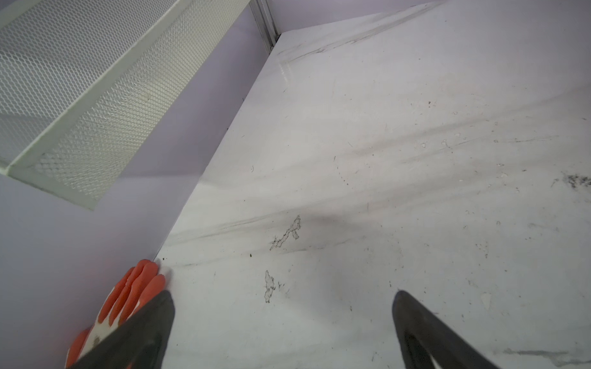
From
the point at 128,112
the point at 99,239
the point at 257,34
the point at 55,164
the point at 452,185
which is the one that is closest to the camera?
the point at 55,164

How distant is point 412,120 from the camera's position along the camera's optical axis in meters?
0.267

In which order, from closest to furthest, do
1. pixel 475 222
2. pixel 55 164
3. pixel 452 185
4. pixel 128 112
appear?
1. pixel 55 164
2. pixel 128 112
3. pixel 475 222
4. pixel 452 185

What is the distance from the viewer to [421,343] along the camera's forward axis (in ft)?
0.264

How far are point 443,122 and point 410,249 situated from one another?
0.146 meters

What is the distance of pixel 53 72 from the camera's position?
189mm

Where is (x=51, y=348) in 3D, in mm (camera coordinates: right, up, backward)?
(-274, -172, -232)

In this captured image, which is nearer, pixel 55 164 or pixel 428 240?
pixel 55 164

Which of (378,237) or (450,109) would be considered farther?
(450,109)

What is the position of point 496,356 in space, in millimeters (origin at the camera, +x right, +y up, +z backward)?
(134, -108, -155)

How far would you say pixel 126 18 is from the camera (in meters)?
0.232

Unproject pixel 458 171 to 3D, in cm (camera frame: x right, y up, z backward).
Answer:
(15.9, 1.3, -22.2)

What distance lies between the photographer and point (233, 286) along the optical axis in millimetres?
236

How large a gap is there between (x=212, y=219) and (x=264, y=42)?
41.9cm

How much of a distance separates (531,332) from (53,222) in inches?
16.78

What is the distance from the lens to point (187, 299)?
24.6cm

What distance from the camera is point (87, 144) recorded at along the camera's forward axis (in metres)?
0.130

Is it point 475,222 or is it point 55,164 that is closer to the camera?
point 55,164

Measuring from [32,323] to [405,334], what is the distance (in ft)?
1.165

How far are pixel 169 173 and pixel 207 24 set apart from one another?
0.206 meters

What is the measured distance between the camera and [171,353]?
222mm

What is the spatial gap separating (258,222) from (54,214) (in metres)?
0.218

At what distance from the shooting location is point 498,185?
20.4cm
